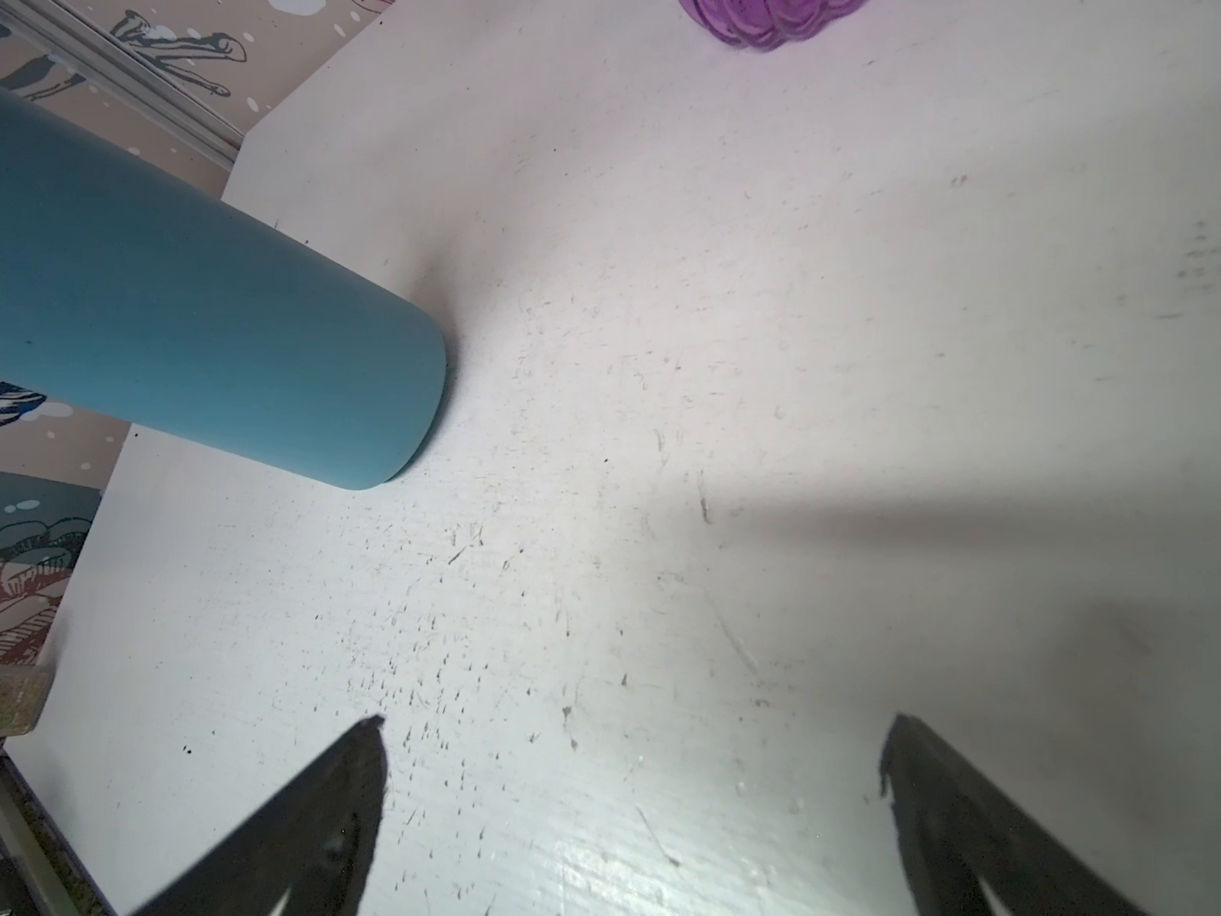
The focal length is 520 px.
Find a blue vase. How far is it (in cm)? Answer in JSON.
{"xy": [170, 317], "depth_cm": 17.9}
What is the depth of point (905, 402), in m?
0.147
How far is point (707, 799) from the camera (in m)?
0.145
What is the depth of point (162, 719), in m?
0.334
